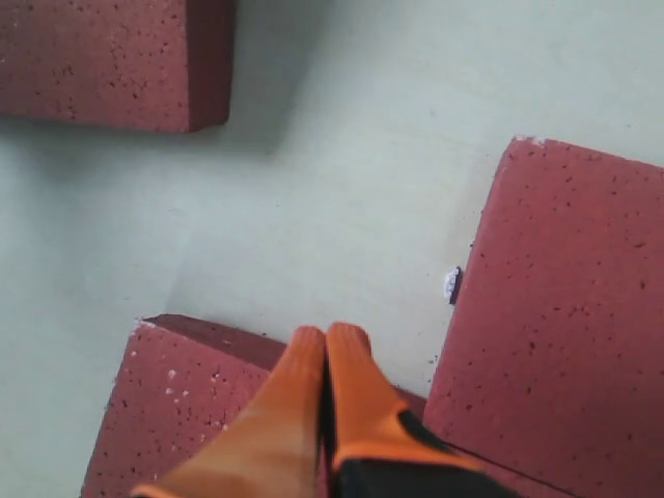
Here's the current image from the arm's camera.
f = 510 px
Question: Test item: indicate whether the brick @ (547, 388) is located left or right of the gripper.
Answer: Easy: right.

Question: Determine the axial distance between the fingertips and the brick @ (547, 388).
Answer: 5 centimetres forward.

